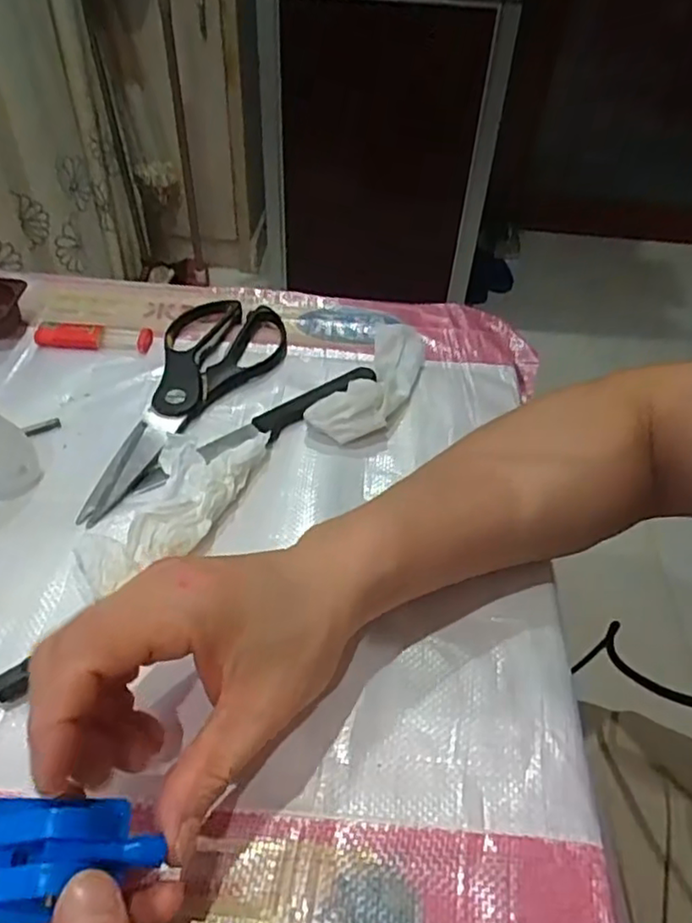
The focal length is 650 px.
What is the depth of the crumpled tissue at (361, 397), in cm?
45.1
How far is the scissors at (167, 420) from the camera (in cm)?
43.8
